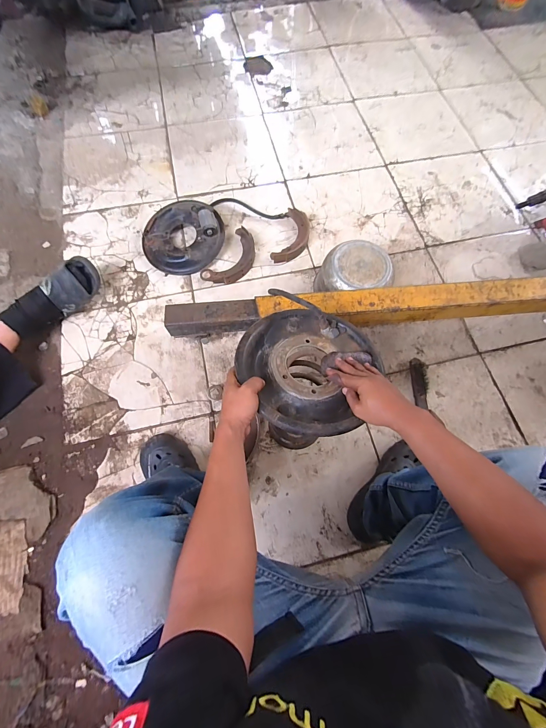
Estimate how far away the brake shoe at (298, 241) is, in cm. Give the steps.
Opposite edges: (296, 209), (276, 264)
Physical span across the view ~ 20.1 cm
Span in pixels = sqrt((296 - 276)**2 + (264 - 209)**2) = 59 px
Focal length ~ 300 px
Distance = focal length * physical span / span in pixels = 300 * 20.1 / 59 = 102.2 cm
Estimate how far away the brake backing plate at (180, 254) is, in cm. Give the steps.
Opposite edges: (142, 238), (225, 238)
Physical span across the view ~ 27.5 cm
Span in pixels = 225 - 142 = 83 px
Distance = focal length * physical span / span in pixels = 300 * 27.5 / 83 = 99.4 cm
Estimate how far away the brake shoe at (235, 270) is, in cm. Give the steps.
Opposite edges: (246, 228), (203, 280)
Physical span across the view ~ 22.2 cm
Span in pixels = sqrt((246 - 203)**2 + (280 - 228)**2) = 67 px
Distance = focal length * physical span / span in pixels = 300 * 22.2 / 67 = 99.4 cm
